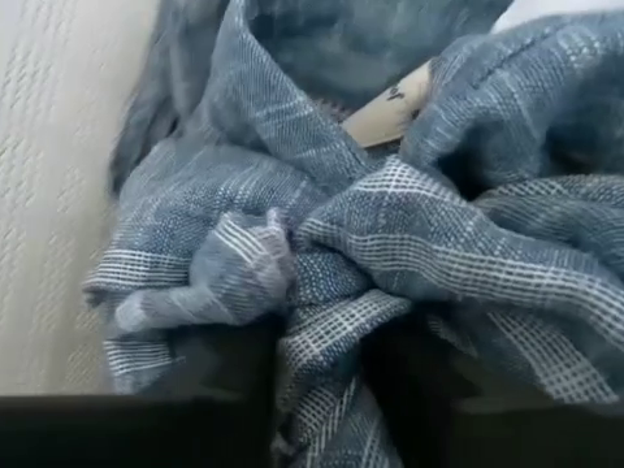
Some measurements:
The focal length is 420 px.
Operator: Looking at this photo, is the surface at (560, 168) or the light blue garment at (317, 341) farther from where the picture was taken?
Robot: The surface at (560, 168) is deeper.
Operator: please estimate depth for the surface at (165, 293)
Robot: About 87 mm.
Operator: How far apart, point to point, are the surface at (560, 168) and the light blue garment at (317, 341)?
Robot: Close to 79 mm.
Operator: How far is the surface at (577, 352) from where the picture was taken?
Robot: Approximately 80 mm.
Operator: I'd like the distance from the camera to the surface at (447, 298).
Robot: It's 82 mm away.
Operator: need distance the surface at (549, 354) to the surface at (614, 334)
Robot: Looks like 11 mm.
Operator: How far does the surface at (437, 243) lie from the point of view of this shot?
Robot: Roughly 81 mm.
